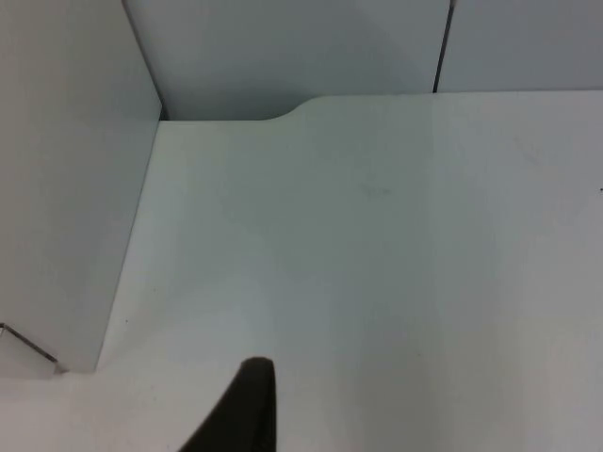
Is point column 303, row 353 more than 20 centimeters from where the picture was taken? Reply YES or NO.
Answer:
YES
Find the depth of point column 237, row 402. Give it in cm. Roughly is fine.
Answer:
Depth: 9 centimeters.
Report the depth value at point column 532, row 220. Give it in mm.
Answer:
Depth: 467 millimeters.
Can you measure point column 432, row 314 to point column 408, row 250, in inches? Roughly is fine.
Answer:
Close to 2 inches.
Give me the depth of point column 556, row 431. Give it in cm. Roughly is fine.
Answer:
About 38 centimeters.
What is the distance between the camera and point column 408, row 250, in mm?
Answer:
Depth: 460 millimeters.
